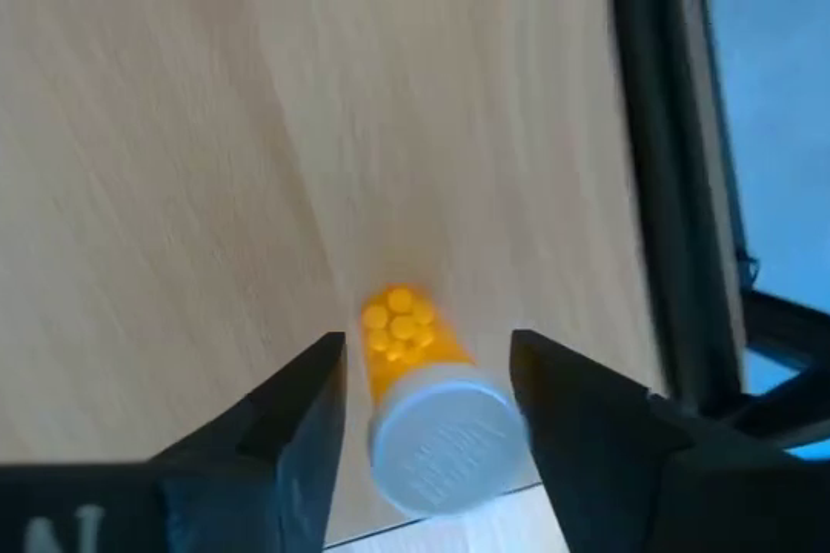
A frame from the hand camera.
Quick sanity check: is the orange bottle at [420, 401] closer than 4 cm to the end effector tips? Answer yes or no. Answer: Yes.
